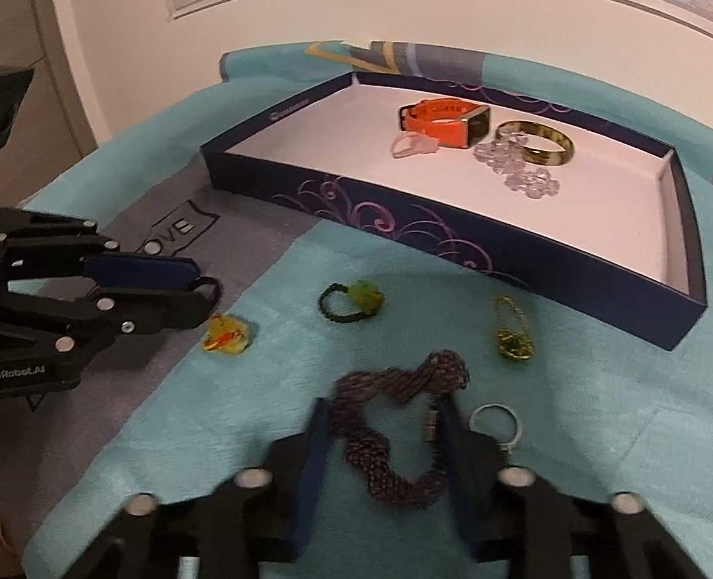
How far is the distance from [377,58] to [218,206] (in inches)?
11.42

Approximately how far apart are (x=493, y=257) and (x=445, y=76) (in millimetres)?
298

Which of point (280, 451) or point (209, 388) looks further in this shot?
point (209, 388)

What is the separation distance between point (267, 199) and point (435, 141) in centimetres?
12.0

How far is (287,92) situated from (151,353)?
37.4cm

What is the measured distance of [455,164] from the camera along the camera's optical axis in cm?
23.5

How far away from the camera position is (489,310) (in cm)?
15.1

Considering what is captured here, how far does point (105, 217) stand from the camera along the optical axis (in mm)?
257

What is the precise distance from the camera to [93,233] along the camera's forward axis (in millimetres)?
164

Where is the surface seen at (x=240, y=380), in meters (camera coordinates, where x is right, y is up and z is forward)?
(-0.047, -0.035, 0.142)

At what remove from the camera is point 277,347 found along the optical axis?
0.152 m

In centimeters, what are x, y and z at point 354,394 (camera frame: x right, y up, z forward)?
(-0.1, -3.6, 12.7)

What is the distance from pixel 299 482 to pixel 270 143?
0.837 feet

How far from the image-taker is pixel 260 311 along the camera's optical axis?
0.166 meters

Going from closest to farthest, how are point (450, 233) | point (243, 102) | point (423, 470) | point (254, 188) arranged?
1. point (423, 470)
2. point (450, 233)
3. point (254, 188)
4. point (243, 102)

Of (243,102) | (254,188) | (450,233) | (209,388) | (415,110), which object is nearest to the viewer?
(209,388)

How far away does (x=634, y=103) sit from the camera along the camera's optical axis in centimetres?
25.0

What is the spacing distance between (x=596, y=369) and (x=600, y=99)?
0.290 meters

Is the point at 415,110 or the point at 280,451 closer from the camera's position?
the point at 280,451

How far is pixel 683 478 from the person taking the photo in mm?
85

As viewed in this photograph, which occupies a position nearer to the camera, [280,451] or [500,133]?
[280,451]

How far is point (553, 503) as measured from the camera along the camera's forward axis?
6.0 centimetres

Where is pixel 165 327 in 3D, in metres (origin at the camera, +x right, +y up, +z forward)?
(-0.093, -0.017, 0.166)
